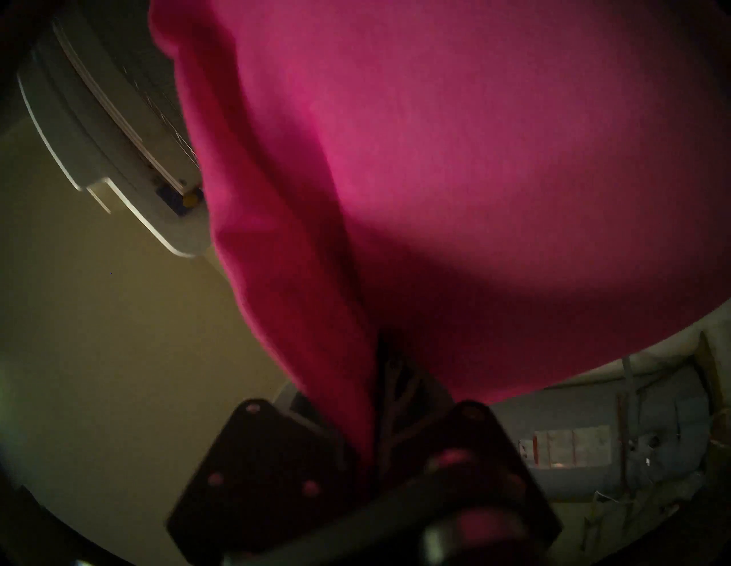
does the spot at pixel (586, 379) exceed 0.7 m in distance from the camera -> yes
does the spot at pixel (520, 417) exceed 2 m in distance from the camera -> no
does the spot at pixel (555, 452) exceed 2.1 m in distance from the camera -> no
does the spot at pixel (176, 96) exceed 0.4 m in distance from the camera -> yes
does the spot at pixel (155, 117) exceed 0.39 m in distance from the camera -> yes
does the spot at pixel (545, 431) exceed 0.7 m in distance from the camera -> yes
